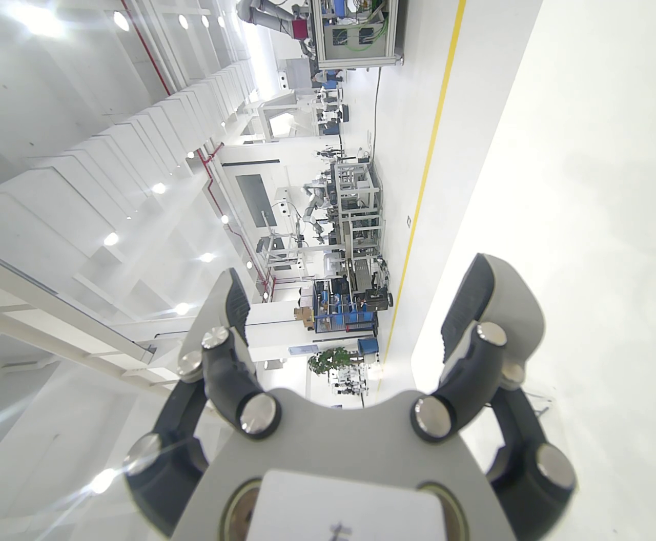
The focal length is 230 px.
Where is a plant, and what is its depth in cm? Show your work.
Position in the image: (335, 357)
Opposite edges: (308, 367), (349, 353)
Size in pixels = √((349 - 308)² + (367 - 353)²) = 43 px
Real size ≈ 115.6 cm
Depth = focal length · real size / size in pixels = 230 · 115.6 / 43 = 618.3 cm
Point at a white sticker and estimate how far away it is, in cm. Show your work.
Position in the image: (297, 506)
Opposite edges: (255, 505), (441, 505)
Size in pixels = 441 - 255 = 186 px
Real size ≈ 3.6 cm
Depth = focal length · real size / size in pixels = 230 · 3.6 / 186 = 4.5 cm
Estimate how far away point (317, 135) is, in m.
6.116
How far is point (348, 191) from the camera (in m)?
4.147
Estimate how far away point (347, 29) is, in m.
2.352
